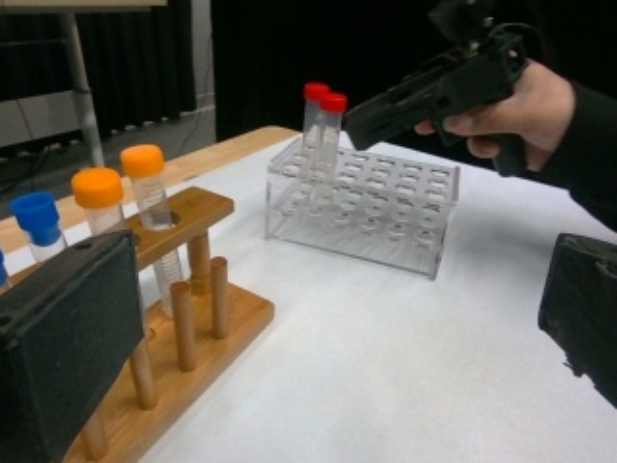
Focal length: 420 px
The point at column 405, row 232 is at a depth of 13.5 inches.
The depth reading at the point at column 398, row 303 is 12.7 inches.
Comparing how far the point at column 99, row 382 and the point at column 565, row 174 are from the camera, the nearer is the point at column 99, row 382.
